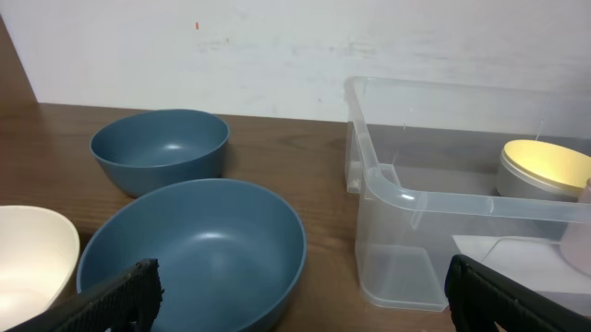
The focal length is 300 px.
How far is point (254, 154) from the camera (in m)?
0.488
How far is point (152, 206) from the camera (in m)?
0.284
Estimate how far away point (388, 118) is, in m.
0.422
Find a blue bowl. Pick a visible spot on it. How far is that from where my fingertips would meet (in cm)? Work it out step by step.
Where the fingertips would meet: pixel (294, 272), depth ≈ 9.5 cm
Blue bowl: pixel (159, 148), depth ≈ 46.1 cm
Ahead = object depth - fingertip depth = 46.1 - 9.5 = 36.6 cm
Right of the fingertips ≈ -21.3 cm
Down from the fingertips ≈ -6.1 cm
Distance = √(ahead² + right² + down²) = √(36.6² + (-21.3)² + (-6.1)²) = 42.8 cm
